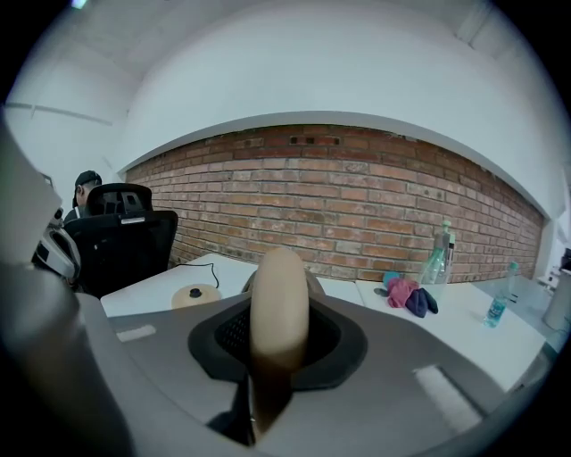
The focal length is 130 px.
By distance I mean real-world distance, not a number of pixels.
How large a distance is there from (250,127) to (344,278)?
0.853 m

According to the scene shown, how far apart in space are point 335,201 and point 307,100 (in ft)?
1.421

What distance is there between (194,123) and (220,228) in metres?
0.613

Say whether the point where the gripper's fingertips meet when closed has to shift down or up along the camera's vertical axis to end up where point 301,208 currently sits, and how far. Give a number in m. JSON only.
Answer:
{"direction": "up", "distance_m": 0.119}

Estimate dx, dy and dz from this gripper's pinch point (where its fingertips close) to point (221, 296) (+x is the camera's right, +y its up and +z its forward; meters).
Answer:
(-0.200, -0.193, 0.288)

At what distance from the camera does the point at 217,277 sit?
519 mm

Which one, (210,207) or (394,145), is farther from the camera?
(210,207)

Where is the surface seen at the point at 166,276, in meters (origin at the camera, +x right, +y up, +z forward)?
(-0.494, -0.225, 0.440)

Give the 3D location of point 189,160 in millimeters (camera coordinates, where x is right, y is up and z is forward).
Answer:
(-645, 430, 767)

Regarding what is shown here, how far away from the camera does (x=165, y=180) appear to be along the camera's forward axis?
86.1 cm

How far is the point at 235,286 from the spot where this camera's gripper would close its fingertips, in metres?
0.455

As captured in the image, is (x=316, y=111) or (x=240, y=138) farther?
(x=240, y=138)

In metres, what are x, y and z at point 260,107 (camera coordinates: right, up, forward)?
(-0.101, 0.490, 0.466)

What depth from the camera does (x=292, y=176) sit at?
599mm

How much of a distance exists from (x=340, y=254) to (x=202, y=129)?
36.46 inches

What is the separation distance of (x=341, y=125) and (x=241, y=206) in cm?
62.9

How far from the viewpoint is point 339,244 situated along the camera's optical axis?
0.568 metres

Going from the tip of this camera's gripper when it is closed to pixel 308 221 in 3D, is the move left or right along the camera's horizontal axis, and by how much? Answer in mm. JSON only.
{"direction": "right", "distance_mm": 116}

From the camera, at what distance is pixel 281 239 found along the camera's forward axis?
0.638 metres

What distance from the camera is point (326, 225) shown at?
1.892 ft

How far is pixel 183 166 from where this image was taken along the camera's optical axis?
78.9 centimetres

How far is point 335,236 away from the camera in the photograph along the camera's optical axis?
0.571m

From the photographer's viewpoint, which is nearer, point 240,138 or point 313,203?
point 313,203

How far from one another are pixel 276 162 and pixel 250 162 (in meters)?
0.141

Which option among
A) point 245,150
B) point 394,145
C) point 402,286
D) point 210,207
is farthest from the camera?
point 210,207

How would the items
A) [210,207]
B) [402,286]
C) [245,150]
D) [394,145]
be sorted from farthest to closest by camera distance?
[210,207]
[245,150]
[394,145]
[402,286]

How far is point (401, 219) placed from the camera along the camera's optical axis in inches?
19.11
